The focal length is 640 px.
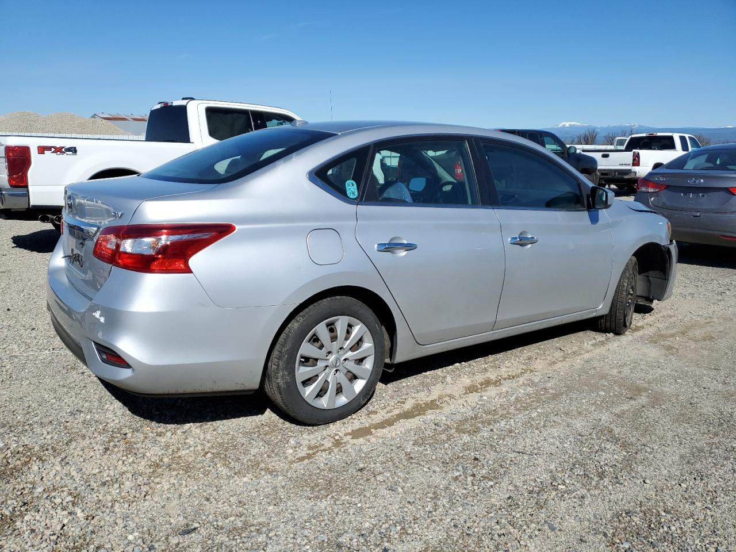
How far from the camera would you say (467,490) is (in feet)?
9.51

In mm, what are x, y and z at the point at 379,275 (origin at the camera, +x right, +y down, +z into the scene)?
(60, -2, 3389)

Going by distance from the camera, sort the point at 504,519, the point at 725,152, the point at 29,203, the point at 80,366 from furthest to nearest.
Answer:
the point at 725,152 > the point at 29,203 > the point at 80,366 > the point at 504,519

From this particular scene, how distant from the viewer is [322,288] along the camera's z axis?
317 centimetres

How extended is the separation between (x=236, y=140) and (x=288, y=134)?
19.0 inches

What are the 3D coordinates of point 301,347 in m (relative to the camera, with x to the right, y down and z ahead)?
(-0.33, 0.36, 3.21)

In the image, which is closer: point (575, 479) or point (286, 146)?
point (575, 479)

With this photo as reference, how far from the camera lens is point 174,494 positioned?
2.80 metres

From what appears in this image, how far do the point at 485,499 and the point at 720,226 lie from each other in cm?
632

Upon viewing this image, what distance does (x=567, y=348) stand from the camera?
4938 millimetres

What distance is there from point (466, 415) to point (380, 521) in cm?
116

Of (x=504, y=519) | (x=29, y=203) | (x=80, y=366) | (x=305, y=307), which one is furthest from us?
(x=29, y=203)

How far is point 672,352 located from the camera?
4918 millimetres

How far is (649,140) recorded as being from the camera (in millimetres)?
19828

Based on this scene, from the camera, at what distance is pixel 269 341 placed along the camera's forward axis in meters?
3.09

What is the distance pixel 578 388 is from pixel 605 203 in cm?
144

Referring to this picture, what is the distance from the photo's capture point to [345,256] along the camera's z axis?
325 centimetres

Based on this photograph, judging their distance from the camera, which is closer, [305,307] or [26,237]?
[305,307]

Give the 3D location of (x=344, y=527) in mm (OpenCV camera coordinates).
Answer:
(-98, 1029, 2604)

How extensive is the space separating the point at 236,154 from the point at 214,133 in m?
5.63

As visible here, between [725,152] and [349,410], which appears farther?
[725,152]

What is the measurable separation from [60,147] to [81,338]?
17.2 feet

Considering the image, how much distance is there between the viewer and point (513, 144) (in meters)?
4.32
